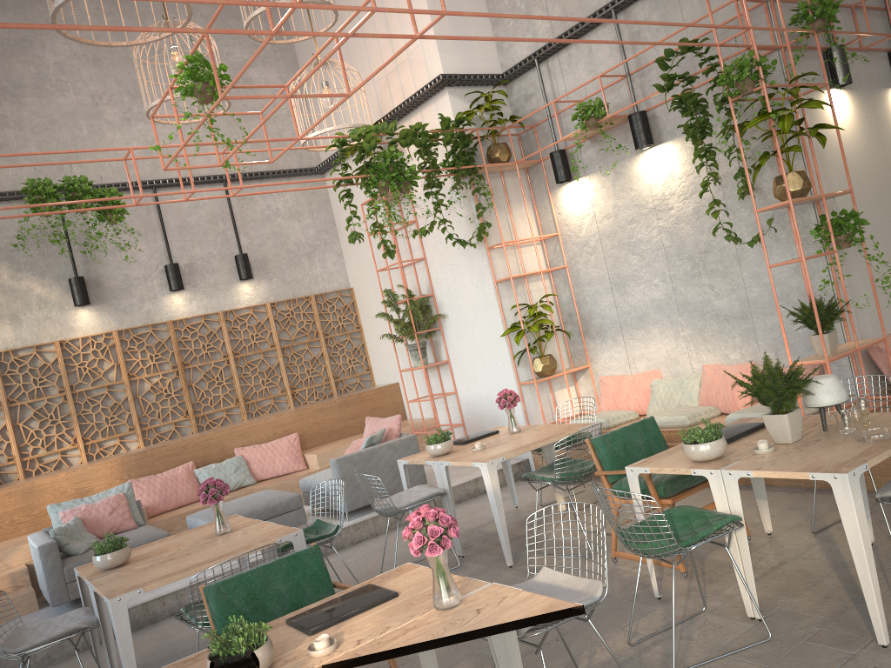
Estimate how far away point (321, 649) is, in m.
2.867
